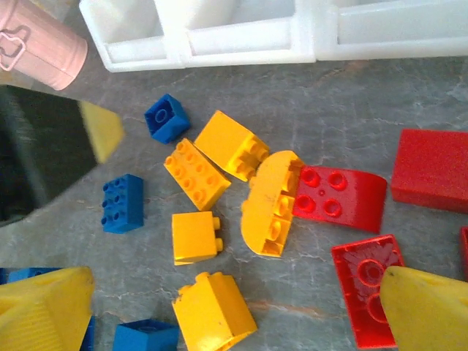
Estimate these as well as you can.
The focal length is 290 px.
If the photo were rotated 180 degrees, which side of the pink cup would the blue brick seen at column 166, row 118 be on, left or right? left
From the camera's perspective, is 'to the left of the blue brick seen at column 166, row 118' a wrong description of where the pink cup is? no
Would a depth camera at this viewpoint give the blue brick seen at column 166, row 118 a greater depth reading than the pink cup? no
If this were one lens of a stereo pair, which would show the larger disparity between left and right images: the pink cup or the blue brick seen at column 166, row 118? the blue brick
